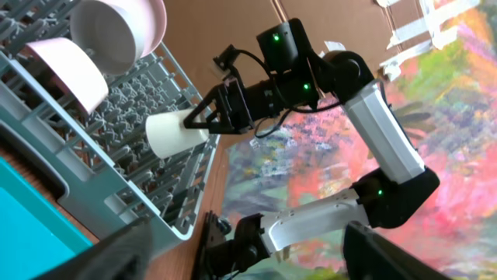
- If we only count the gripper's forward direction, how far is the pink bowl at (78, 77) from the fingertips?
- 27.1 centimeters
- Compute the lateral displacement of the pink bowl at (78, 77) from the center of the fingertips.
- left by 23.1 centimeters
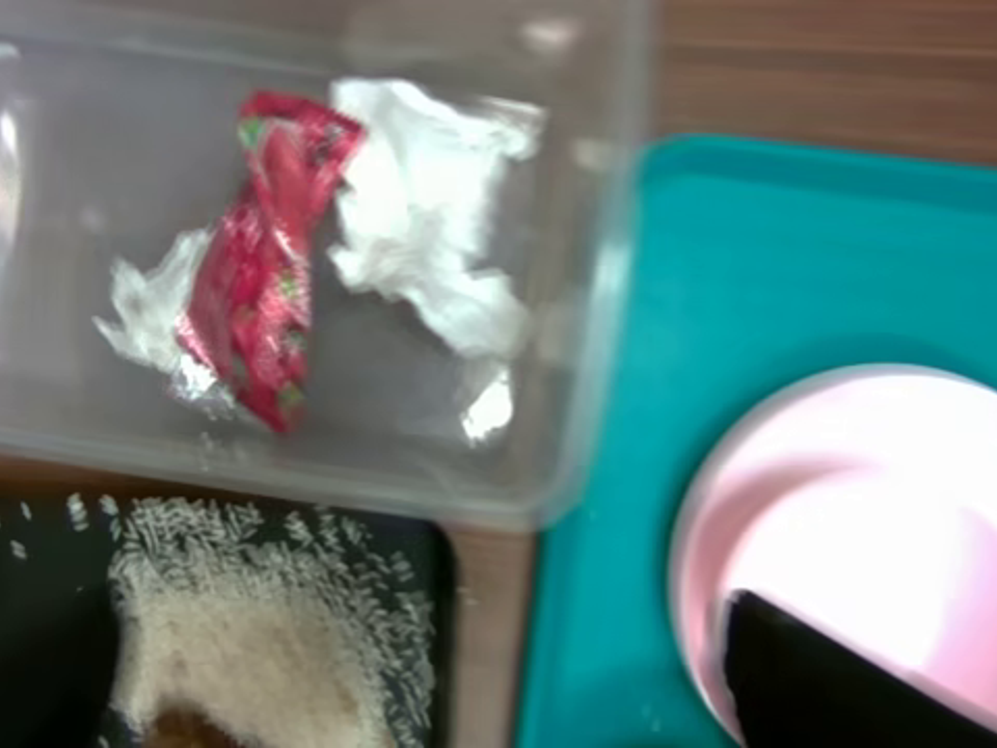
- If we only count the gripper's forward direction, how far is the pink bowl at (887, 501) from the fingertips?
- 16.6 centimeters
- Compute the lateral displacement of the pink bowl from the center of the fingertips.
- right by 20.1 centimeters
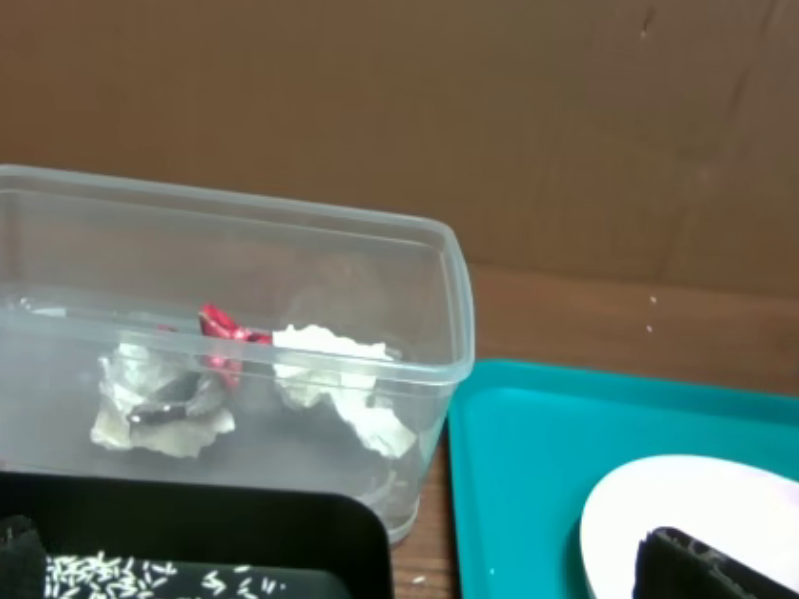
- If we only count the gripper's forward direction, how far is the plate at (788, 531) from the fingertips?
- 17.5 centimeters
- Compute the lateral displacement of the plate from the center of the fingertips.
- right by 23.5 centimeters
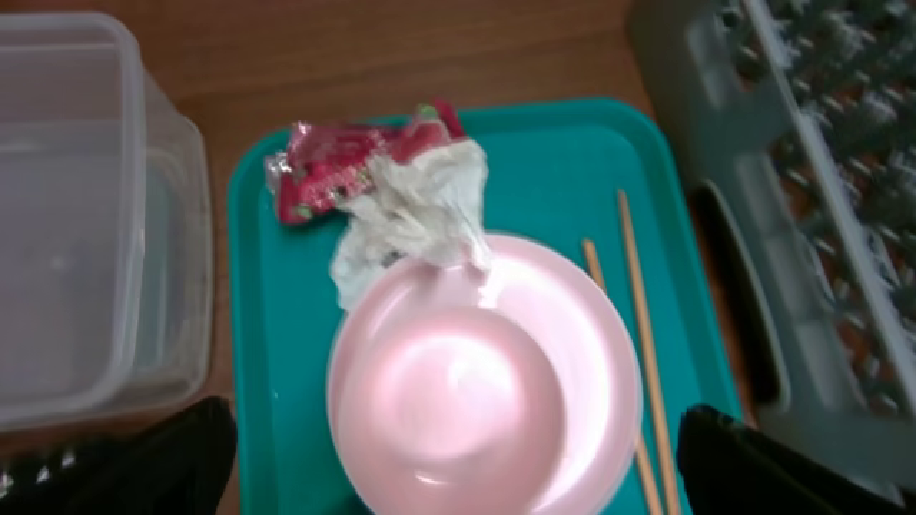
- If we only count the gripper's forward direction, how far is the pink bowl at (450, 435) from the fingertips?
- 13.5 centimeters
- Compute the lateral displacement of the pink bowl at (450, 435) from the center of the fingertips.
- left by 0.5 centimeters
